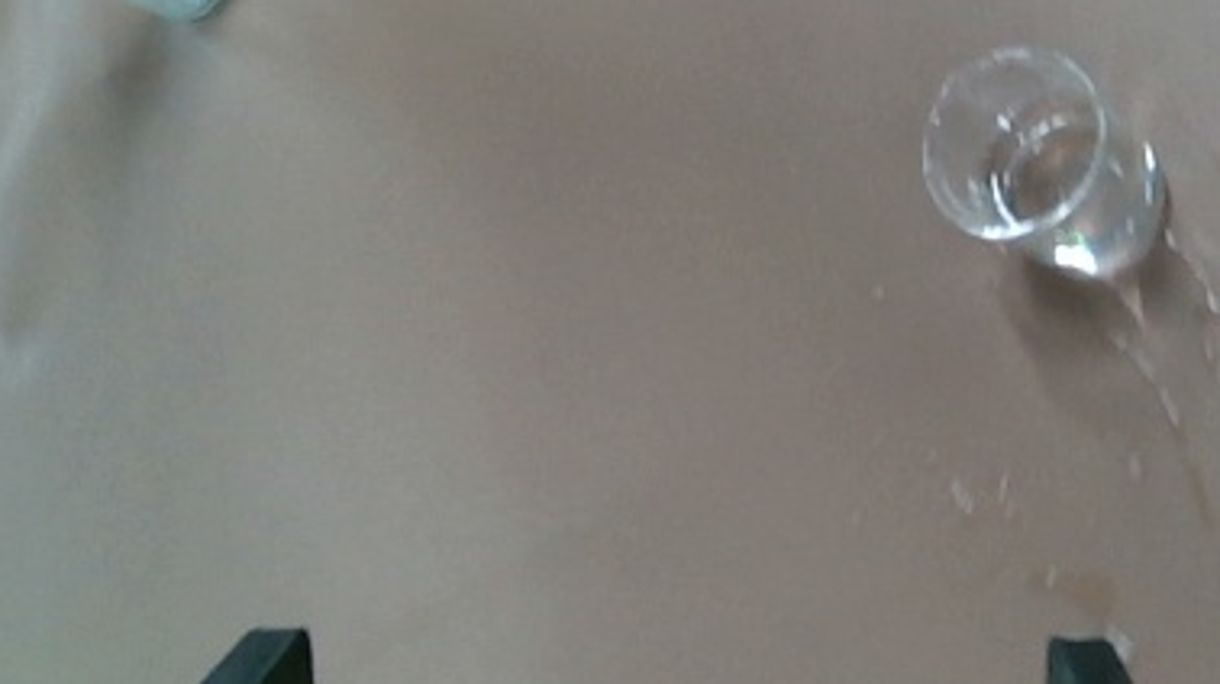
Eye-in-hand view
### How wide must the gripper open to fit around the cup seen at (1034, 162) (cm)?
7.6 cm.

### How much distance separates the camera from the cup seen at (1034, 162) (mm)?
363 mm.

